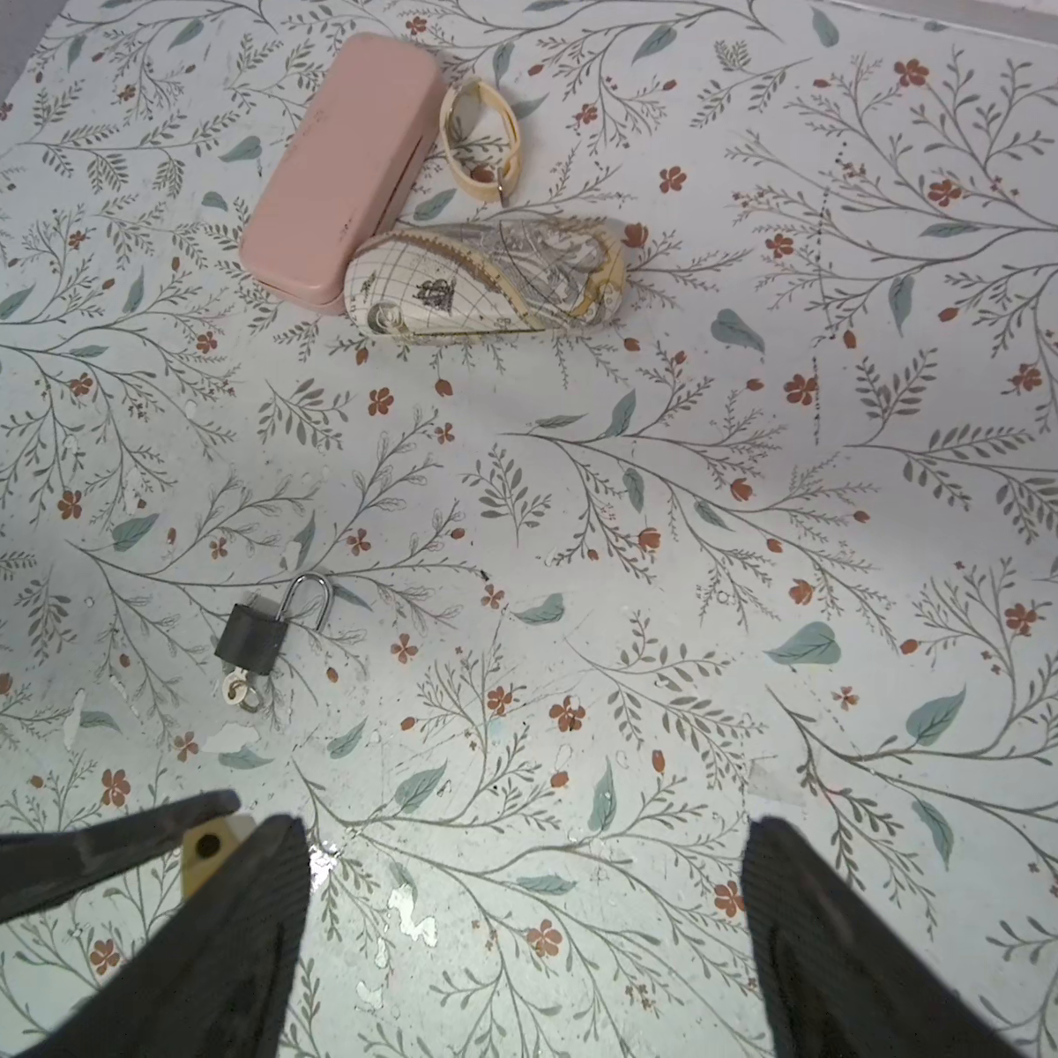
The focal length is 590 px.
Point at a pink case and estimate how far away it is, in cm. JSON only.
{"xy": [341, 182], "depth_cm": 35.0}
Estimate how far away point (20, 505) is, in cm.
37.6
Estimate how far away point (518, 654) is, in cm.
30.9
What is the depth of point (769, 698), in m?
0.287
